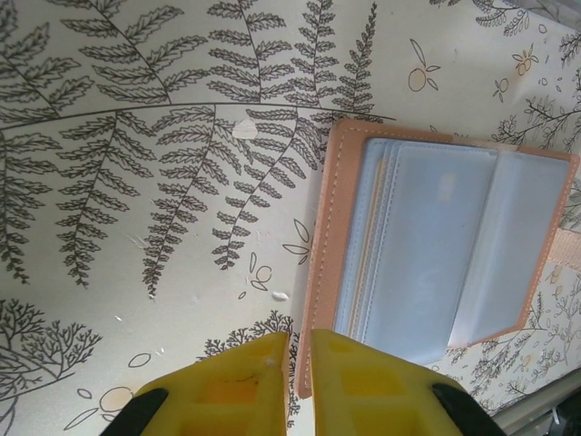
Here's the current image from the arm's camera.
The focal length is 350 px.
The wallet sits 8 centimetres from the gripper's fingertips.
